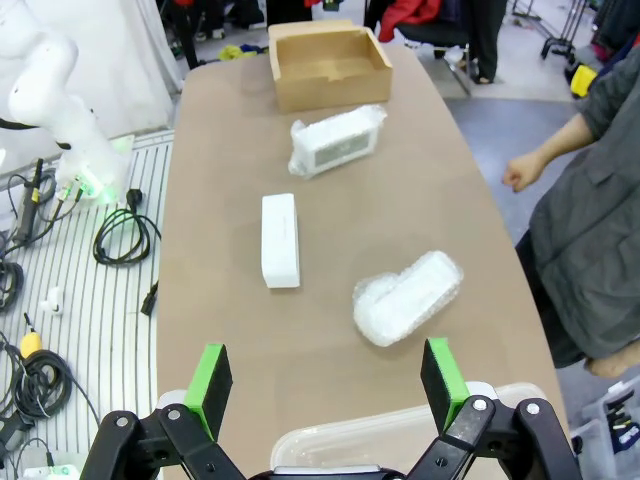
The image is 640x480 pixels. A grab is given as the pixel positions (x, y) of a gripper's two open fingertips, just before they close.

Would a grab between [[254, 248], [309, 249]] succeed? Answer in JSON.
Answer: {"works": true}

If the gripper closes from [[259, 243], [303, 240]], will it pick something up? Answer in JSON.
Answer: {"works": true}

